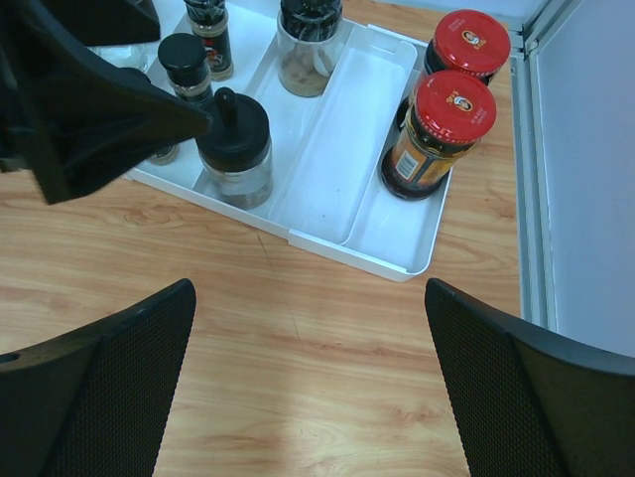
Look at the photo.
the point at [478, 111]/the point at [590, 237] farther from lens: The point at [590, 237].
range to the point at [501, 338]: 9.0 centimetres.
3D distance between the point at [590, 237] and the point at [428, 461]: 29.4 centimetres.
